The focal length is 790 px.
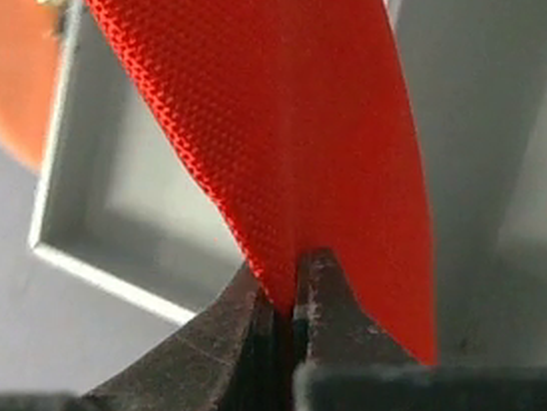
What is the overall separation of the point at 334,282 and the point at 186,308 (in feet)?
0.951

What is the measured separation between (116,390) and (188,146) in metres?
0.038

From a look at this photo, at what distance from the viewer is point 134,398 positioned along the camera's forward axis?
0.081 m

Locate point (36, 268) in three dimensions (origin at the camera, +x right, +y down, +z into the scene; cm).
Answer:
(-19.6, 5.2, 67.2)

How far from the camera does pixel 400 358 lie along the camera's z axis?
9.1 centimetres

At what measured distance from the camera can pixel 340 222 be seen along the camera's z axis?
5.71 inches

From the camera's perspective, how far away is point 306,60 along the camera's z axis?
0.423 ft

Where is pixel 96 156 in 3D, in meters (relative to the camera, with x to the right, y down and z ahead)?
(-0.099, -0.028, 0.449)

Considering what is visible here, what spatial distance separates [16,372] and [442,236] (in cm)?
41.1

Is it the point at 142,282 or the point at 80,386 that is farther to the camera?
the point at 80,386

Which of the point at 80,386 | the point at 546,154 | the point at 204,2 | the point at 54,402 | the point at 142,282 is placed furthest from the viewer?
the point at 80,386

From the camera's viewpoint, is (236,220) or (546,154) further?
(546,154)

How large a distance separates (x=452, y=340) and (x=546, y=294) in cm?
6.2

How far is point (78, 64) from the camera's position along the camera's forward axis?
42.2 centimetres

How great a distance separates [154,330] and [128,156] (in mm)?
308

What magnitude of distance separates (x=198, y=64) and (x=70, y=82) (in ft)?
1.080

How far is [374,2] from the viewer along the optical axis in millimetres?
150

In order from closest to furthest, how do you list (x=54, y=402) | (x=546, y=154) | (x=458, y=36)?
(x=54, y=402) → (x=458, y=36) → (x=546, y=154)

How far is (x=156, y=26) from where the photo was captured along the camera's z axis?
103 mm

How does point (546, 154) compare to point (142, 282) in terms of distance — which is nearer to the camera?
point (546, 154)

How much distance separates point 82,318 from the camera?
0.688 m

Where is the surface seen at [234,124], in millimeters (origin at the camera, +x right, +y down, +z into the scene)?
(-5, -12, 113)

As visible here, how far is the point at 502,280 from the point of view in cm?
41.5
